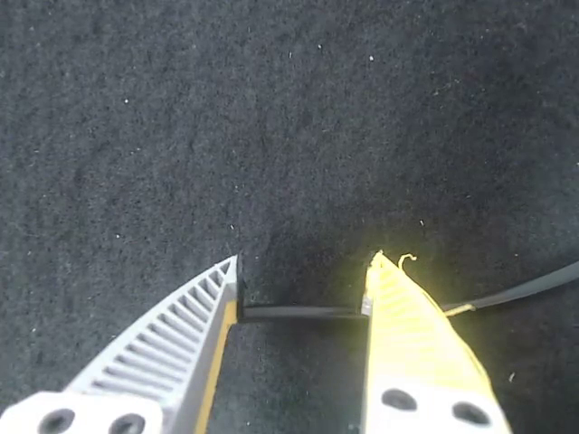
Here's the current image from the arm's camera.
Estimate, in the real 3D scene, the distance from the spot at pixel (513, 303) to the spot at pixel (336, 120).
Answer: 8.9 centimeters
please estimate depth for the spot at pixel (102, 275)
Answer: 14.7 centimeters
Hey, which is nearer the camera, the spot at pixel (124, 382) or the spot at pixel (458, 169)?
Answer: The spot at pixel (124, 382)
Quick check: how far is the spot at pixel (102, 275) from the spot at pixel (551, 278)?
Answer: 15.7 centimeters
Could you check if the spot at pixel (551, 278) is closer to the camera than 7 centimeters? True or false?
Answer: False
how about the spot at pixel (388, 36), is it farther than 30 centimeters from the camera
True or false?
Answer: False
